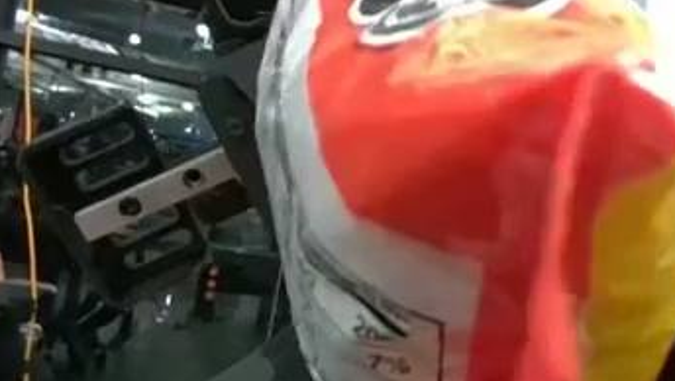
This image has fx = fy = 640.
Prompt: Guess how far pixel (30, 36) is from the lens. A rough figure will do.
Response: Approx. 10 ft.

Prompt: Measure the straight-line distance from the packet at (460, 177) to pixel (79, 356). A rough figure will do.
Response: Approx. 12 ft.

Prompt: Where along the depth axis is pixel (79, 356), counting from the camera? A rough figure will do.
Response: Approx. 11 ft.

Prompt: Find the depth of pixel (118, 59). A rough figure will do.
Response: Approx. 10 ft.

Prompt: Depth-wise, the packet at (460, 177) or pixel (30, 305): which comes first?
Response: The packet at (460, 177).

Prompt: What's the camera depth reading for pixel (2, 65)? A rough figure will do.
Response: Approx. 10 ft.

